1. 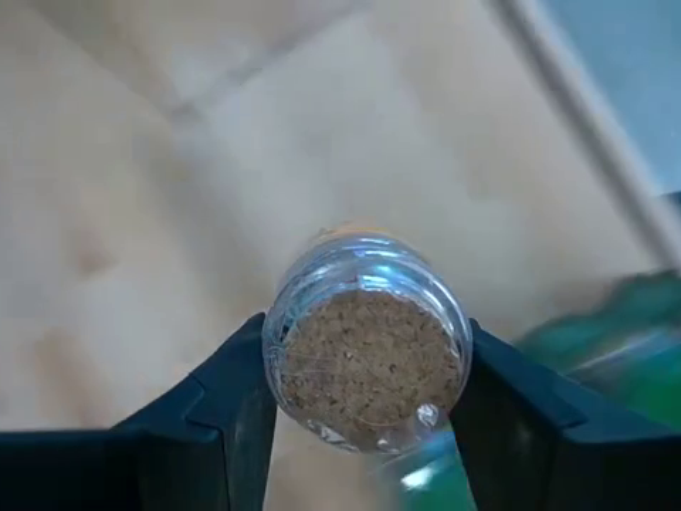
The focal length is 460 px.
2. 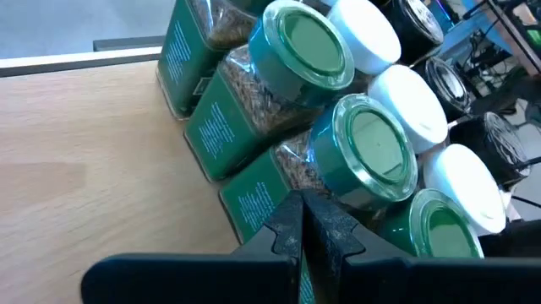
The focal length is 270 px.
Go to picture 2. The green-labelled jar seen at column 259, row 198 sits 13.1cm from the camera.
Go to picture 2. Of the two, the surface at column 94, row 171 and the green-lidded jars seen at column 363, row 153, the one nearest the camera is the green-lidded jars seen at column 363, row 153.
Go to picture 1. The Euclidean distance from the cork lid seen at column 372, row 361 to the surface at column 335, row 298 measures 1.2cm.
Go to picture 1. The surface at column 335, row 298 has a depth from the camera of 7.9cm.
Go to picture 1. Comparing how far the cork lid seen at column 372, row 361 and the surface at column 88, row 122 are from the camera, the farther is the surface at column 88, row 122.
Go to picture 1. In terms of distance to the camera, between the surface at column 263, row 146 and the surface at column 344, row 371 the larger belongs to the surface at column 263, row 146.
